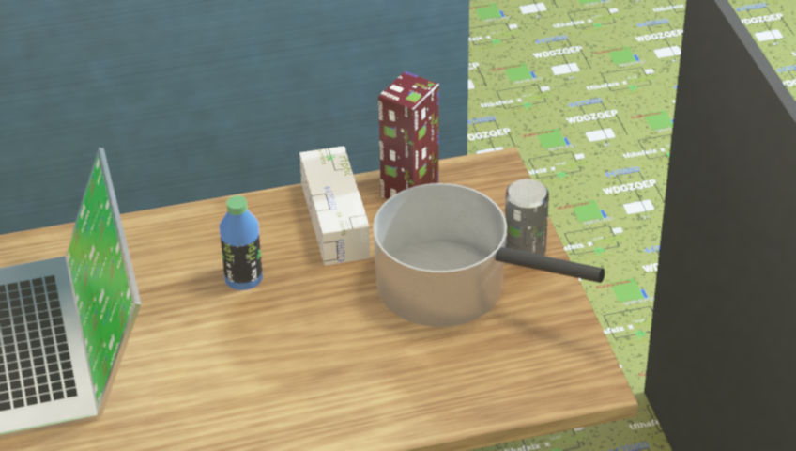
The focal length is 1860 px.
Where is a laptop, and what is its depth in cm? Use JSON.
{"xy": [68, 319], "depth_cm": 278.7}
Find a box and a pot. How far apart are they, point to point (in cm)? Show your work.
Box: pixel (408, 134), depth ≈ 288.3 cm
Pot: pixel (449, 243), depth ≈ 291.5 cm
Difference across the image ≈ 18.1 cm
Depth difference = 291.5 - 288.3 = 3.2 cm
Total distance = sqrt(difference across the image^2 + depth difference^2) = sqrt(18.1^2 + 3.2^2) = 18.4 cm
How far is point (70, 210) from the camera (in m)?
3.377
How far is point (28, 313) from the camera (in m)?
2.798
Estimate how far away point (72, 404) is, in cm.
265.8
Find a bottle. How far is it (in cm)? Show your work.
Position in the image: (240, 246)
Edges: (220, 244), (259, 241)
Span in pixels = sqrt((259 - 220)^2 + (244 - 241)^2) = 39 px
Physical span ≈ 5.8 cm
Distance = focal length * physical span / span in pixels = 1860 * 5.8 / 39 = 276.6 cm
